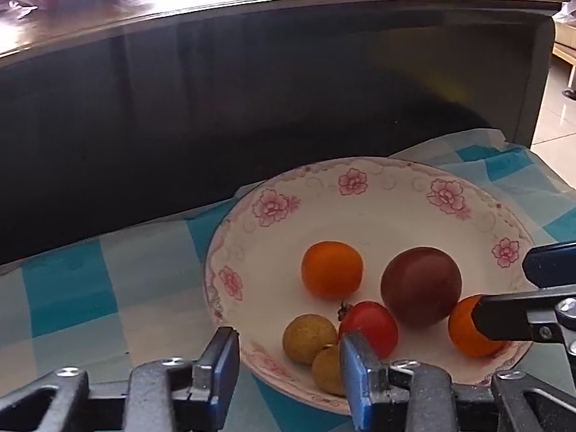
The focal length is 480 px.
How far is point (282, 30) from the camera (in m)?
0.258
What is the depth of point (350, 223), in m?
0.297
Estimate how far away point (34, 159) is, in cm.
24.6
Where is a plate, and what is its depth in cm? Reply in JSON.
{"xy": [383, 206], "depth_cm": 30.2}
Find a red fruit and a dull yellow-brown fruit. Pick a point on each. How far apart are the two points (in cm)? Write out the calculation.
Red fruit: at (366, 317), depth ≈ 21.6 cm
Dull yellow-brown fruit: at (308, 332), depth ≈ 21.5 cm
Offset across the image ≈ 2.7 cm
Depth offset = 21.6 − 21.5 = 0.1 cm
Distance = √(offset across the image² + depth offset²) = √(2.7² + 0.1²) = 2.7 cm
